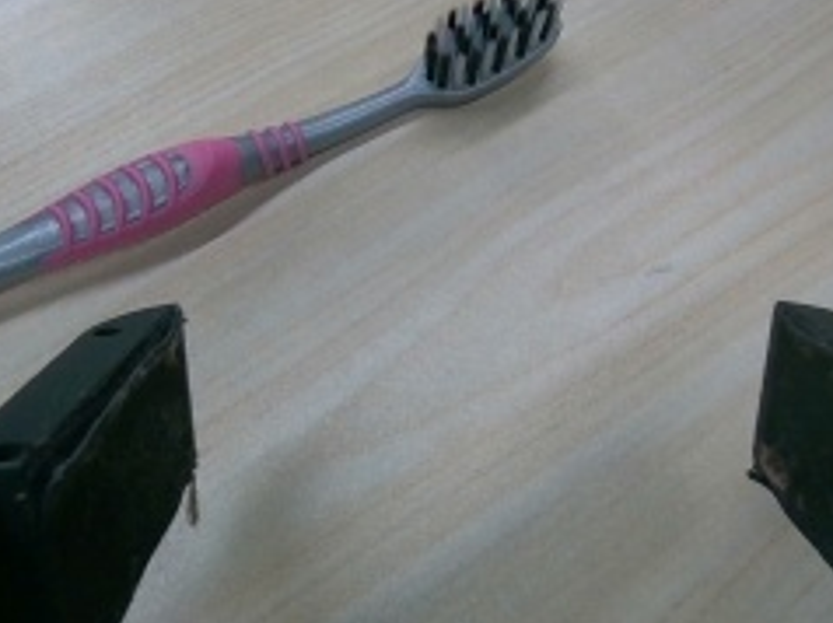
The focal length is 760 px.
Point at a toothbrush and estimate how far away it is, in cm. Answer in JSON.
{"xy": [148, 194], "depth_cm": 13.3}
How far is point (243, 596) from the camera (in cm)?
11.0
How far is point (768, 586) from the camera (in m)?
0.11
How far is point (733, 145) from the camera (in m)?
0.14
